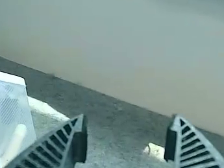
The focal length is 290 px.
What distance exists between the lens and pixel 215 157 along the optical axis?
9.9cm

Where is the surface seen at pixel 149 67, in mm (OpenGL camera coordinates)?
(64, 29, -509)

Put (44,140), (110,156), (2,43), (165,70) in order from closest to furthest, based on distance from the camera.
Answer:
(44,140)
(110,156)
(165,70)
(2,43)

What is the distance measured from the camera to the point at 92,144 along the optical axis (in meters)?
0.433

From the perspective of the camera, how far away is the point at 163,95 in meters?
0.525

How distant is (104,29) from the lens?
0.502 meters

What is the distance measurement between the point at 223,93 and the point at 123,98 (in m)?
0.177

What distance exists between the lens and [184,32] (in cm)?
46.0

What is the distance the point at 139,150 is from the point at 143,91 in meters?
0.124

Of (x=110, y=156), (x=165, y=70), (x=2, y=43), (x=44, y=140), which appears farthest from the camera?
(x=2, y=43)

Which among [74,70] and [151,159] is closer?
[151,159]

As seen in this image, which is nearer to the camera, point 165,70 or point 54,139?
point 54,139

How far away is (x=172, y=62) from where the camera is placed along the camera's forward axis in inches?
19.33

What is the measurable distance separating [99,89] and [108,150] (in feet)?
0.521

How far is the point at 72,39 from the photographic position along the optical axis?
0.532 metres

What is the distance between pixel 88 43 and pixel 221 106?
25.3 cm

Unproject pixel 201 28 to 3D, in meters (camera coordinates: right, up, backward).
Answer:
(0.138, 0.086, -0.448)

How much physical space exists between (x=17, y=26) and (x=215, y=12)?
35.6cm

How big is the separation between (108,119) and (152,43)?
5.82 inches

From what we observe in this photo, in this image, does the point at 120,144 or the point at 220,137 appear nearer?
the point at 120,144

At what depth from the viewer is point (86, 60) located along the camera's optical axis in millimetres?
543

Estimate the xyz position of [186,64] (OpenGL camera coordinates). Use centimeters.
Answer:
(12.3, 3.2, -48.4)

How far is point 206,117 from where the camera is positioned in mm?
517
